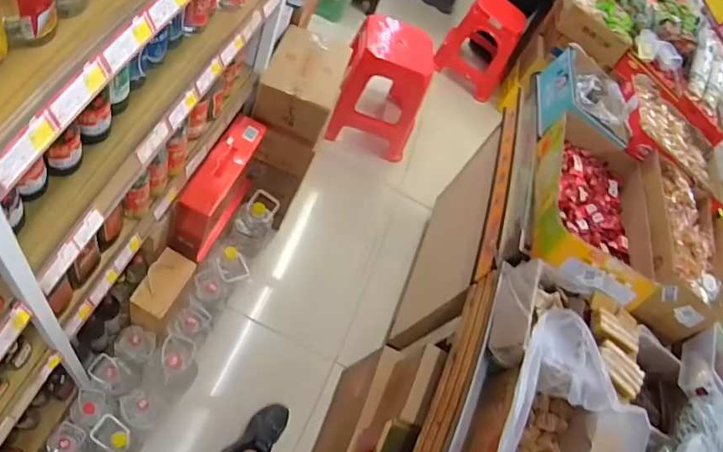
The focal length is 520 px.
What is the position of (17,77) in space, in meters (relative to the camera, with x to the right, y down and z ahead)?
(-0.364, -0.169, 0.455)

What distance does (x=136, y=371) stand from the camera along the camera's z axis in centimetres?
138.9

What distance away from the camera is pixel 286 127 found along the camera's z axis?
145.6cm

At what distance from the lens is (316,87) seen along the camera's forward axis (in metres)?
1.404

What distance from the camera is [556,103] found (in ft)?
4.310

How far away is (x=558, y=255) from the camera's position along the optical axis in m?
1.081

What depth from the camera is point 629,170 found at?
1.342 meters

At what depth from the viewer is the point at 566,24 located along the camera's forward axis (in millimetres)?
2170

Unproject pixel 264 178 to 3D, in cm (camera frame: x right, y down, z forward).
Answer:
(-31.6, -15.4, 167.1)

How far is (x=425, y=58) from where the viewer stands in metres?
2.043

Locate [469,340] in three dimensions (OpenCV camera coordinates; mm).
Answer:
(256, 250, 1140)

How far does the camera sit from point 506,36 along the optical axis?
237.1 cm
